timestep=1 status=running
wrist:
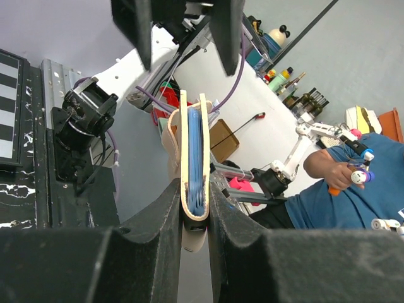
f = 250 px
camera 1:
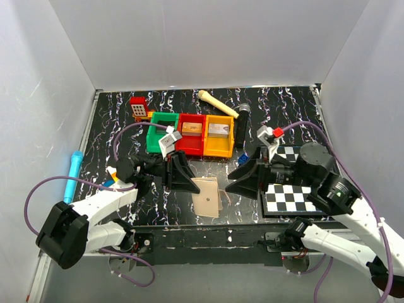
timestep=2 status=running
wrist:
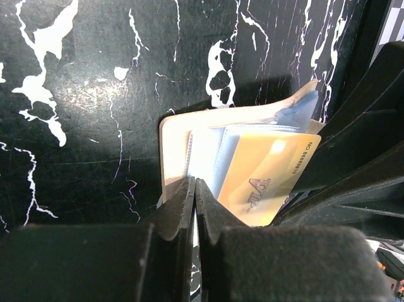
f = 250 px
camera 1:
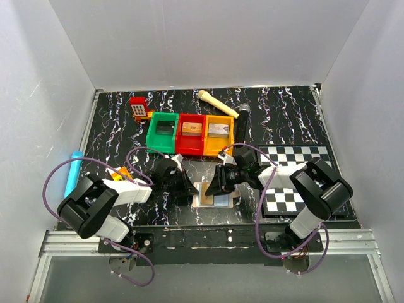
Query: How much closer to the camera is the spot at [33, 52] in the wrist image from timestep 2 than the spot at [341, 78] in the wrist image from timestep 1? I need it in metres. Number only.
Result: 2.27
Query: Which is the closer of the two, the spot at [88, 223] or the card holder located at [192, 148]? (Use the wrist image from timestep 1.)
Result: card holder located at [192, 148]
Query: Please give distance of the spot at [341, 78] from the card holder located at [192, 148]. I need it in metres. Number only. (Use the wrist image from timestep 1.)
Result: 2.71
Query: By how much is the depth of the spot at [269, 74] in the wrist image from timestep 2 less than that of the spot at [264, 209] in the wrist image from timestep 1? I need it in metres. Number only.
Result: 0.87
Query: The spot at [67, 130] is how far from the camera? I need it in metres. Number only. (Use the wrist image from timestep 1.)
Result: 0.47
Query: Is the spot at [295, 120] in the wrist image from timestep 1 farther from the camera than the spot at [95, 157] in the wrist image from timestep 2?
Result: Yes.
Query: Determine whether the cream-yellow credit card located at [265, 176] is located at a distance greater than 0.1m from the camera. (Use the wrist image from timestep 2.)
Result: Yes.
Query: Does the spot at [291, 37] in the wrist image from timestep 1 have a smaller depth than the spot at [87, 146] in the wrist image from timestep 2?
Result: No.
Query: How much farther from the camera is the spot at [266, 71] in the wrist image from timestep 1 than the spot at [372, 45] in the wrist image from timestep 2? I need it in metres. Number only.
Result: 2.50
